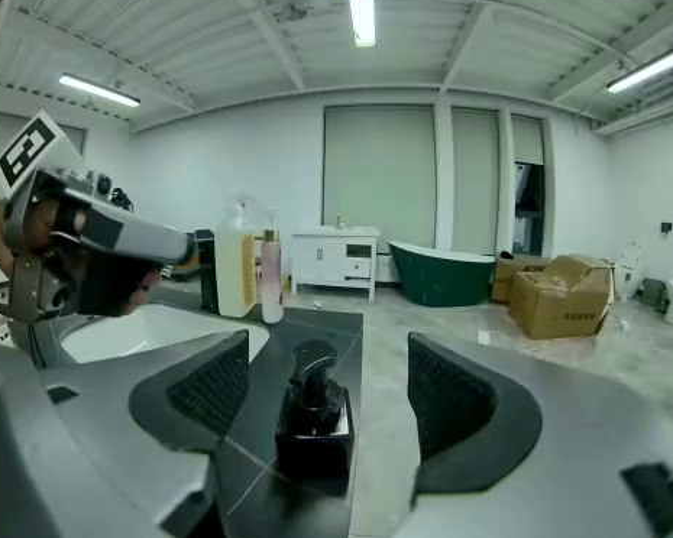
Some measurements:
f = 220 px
> Could you estimate how far the pink bottle at 274,275 is from the camera in feet?
1.5
> Is point 482,295 nearer to the camera than the cream bottle at 236,274, or the other way round?
cream bottle at 236,274
> Roughly how far is point 278,119 from the pink bottle at 274,275 in the actual scene in feet?
10.2
> checking depth order, the dark counter at 340,334 or point 322,217 nearer the camera?
dark counter at 340,334
> In terms of distance to the camera, which is greater: point 278,119 or point 281,44?
point 278,119
> Guess how far point 209,138 is from the lens. I need it in feet.
9.1
